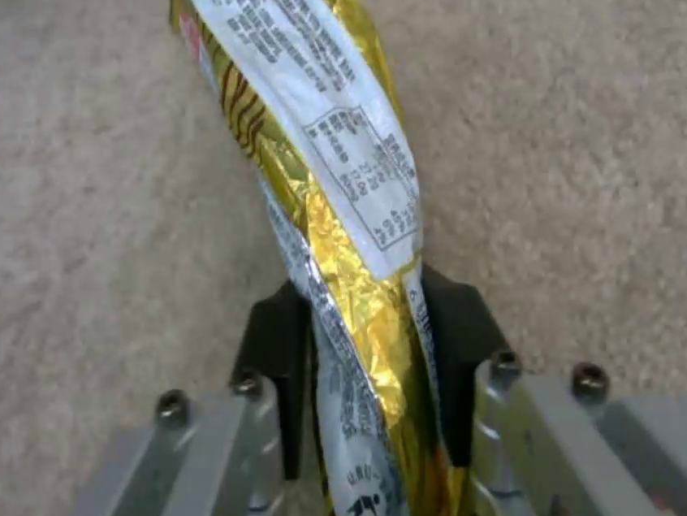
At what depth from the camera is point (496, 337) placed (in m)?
0.091

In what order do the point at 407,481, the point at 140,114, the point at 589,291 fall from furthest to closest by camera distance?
the point at 140,114
the point at 589,291
the point at 407,481

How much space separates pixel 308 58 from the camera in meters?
0.109

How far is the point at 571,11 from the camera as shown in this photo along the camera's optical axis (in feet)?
0.462

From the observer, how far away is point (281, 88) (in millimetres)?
107

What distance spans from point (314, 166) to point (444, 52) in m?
0.069

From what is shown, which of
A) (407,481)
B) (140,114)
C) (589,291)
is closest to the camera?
(407,481)

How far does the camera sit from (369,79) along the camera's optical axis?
0.111 m

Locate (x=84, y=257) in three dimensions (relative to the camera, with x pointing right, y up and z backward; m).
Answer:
(-0.090, 0.000, -0.136)

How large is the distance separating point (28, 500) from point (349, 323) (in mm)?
108

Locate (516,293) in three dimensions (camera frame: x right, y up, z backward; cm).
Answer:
(5.0, -0.8, -11.9)

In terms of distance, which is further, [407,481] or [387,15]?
[387,15]

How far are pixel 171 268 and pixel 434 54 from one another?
0.348 feet

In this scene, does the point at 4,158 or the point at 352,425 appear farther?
the point at 4,158

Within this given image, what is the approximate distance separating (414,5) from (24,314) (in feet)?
0.529

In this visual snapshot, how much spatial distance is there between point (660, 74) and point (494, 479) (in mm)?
116

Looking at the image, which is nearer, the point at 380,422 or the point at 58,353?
the point at 380,422

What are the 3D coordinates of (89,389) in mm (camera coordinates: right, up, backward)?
(-81, -31, -125)

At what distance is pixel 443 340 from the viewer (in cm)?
9.5

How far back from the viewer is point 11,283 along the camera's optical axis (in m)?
0.137

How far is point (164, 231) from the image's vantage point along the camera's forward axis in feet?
0.440

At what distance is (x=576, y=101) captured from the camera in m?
0.132

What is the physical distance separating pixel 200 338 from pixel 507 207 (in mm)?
100
